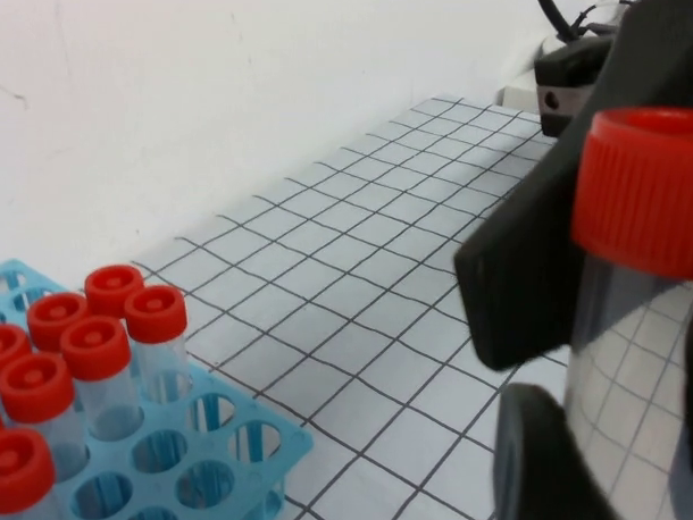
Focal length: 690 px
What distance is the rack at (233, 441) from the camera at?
367 millimetres
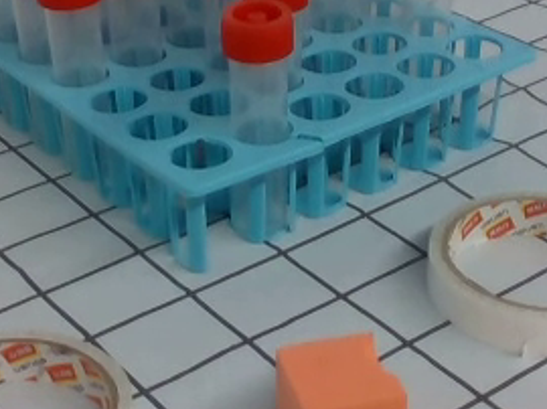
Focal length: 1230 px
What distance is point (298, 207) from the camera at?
571 millimetres
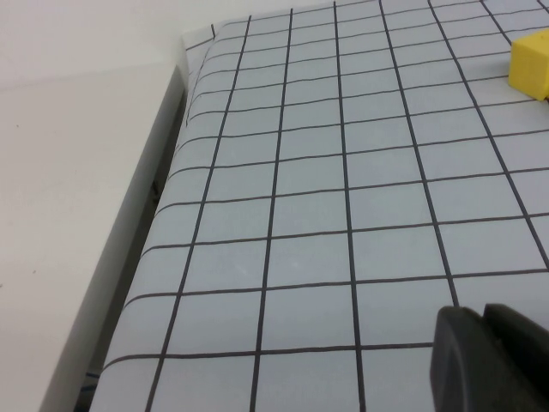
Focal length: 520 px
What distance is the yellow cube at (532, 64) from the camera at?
369 millimetres
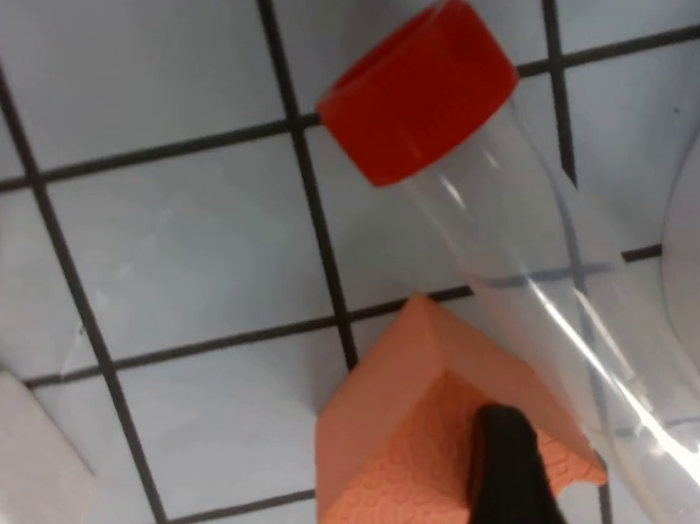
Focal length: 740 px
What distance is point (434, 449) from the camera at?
113 millimetres
